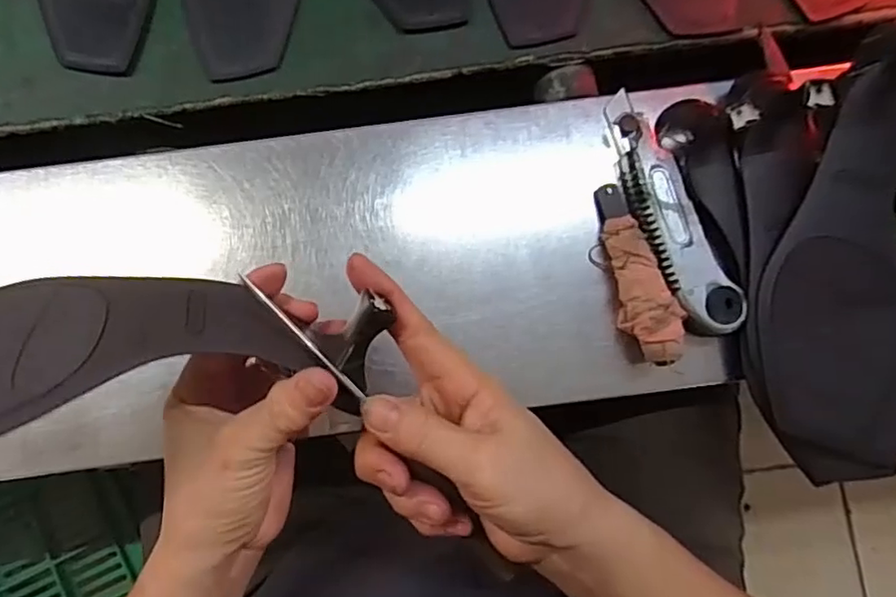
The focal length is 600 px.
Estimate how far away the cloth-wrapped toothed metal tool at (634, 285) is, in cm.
36.8
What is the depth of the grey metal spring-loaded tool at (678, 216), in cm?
37.5
